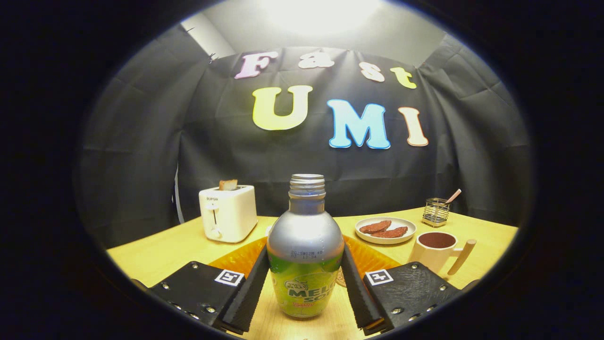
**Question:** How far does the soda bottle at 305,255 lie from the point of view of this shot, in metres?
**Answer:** 0.091m

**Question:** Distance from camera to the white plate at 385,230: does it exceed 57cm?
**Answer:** no

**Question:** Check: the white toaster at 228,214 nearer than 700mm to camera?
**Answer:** yes

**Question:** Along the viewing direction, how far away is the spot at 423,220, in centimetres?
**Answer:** 43.1cm

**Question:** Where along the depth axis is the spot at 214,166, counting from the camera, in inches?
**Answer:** 26.2in

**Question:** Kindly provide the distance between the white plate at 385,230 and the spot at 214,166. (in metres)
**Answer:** 0.781m

